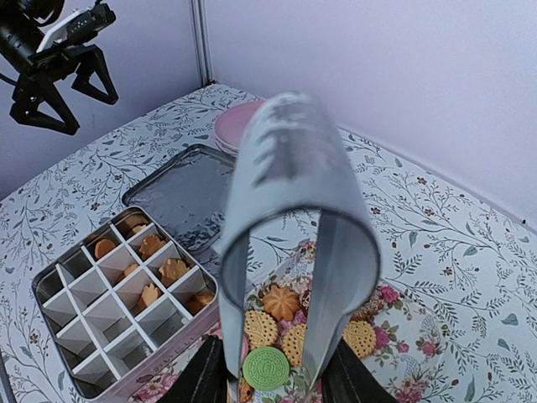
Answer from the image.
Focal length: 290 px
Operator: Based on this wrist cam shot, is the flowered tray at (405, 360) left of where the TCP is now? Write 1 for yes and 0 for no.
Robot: 0
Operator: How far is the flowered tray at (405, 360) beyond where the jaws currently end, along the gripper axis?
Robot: 86mm
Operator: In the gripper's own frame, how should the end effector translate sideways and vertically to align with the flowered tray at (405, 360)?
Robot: 142mm to the right; 169mm down
